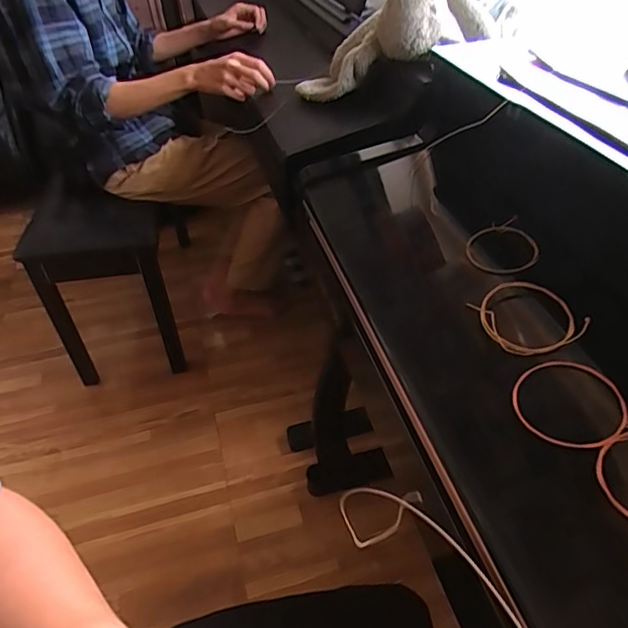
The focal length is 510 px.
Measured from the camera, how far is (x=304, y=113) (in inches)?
37.60

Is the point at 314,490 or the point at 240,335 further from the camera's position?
the point at 240,335

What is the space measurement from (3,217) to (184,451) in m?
1.671

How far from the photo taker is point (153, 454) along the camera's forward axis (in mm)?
1266

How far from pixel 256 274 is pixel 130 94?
1.961 ft

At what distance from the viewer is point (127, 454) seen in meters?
1.270

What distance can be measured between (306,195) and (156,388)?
0.949 m

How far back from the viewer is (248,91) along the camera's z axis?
39.19 inches

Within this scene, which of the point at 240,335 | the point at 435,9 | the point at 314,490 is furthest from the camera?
the point at 240,335

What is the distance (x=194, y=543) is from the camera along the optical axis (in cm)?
109.4

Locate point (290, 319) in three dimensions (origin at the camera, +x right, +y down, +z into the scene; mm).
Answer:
(-74, 18, 1623)

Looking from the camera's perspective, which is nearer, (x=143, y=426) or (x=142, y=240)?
(x=142, y=240)

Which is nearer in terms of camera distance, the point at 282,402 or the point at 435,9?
the point at 435,9

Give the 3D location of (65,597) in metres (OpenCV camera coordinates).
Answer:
(-0.123, 0.140, 0.251)

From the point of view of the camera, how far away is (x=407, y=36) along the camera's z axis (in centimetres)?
77.7

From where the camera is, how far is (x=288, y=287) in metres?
1.724

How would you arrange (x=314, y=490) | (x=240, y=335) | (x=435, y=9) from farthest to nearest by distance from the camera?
(x=240, y=335) → (x=314, y=490) → (x=435, y=9)

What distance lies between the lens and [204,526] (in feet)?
3.658

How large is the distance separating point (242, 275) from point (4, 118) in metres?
1.530

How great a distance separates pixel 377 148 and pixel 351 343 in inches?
31.26

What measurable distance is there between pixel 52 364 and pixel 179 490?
65.5 centimetres

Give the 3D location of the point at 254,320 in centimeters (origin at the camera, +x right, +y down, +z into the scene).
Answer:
(-19.6, 2.2, 166.8)

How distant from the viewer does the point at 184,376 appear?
1471mm
